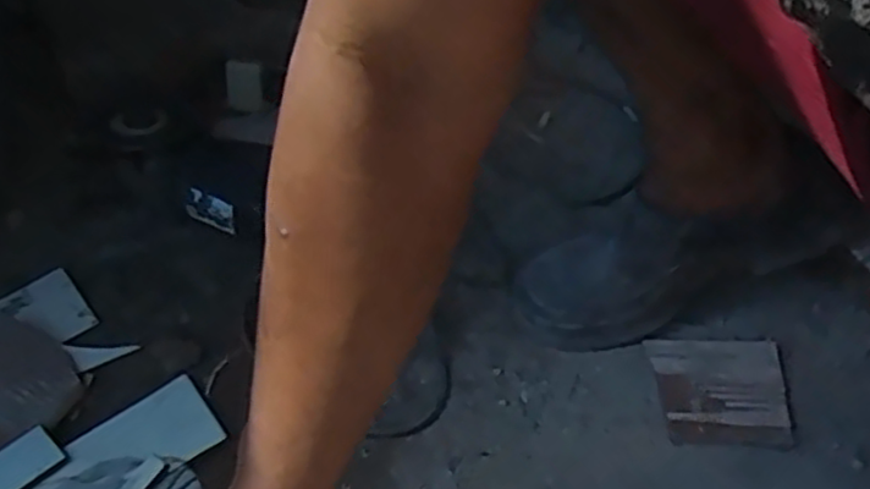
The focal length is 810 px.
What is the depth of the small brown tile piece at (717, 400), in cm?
62.9
